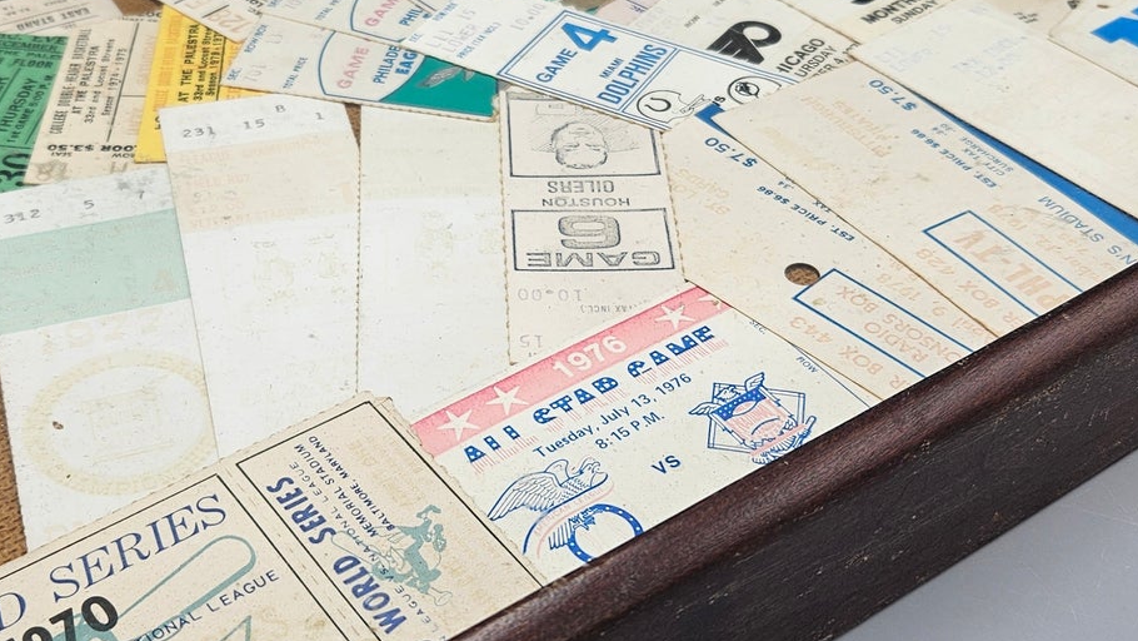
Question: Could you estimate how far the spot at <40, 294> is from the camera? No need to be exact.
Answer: 59cm.

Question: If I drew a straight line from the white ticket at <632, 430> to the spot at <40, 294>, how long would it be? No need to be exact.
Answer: 14cm.

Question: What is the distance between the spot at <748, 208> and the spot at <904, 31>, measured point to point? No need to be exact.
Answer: 8cm.

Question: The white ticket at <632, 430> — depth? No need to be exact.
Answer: 56cm.

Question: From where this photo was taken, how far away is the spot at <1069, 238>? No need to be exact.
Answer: 60cm.

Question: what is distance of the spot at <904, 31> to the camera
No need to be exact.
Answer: 67cm.

